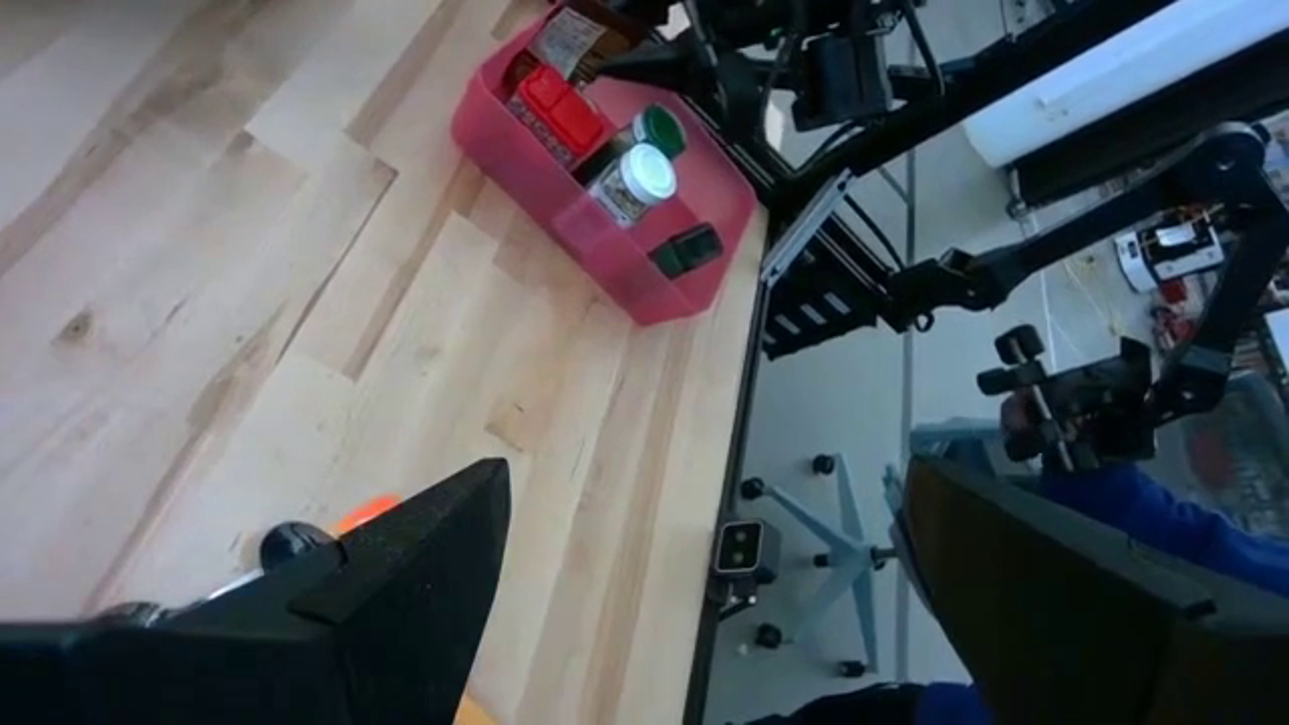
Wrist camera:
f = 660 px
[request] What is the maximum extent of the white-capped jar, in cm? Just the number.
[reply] 5.7
